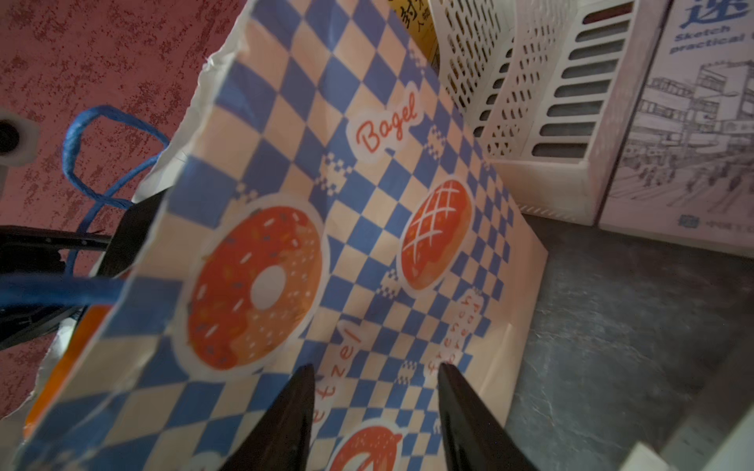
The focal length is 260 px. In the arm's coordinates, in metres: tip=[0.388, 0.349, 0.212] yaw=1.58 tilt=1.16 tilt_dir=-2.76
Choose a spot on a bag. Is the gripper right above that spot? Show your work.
Bag: pixel (347, 183)
Where the gripper would land: (520, 398)
Error right in the image ~ 0.016 m (as if seen from straight overhead; perspective puts the point's pixel left of the landing spot)
Error up in the image ~ 0.054 m
Image right, in the arm's axes = (cos(yaw), sin(yaw)) = (cos(1.58), sin(1.58)) = (-0.009, 1.000)
Image up, in the arm's axes = (-sin(yaw), cos(yaw)) = (-1.000, -0.009)
Move = error right * image right + error up * image up = 0.016 * (-0.009, 1.000) + 0.054 * (-1.000, -0.009) = (-0.054, 0.016) m
Goal = tip + move = (0.388, 0.349) + (-0.054, 0.016) = (0.334, 0.365) m
Length of the move = sqrt((-0.054)**2 + 0.016**2) = 0.056 m
Lined up (within 0.02 m)? 0.056 >= 0.02, so no
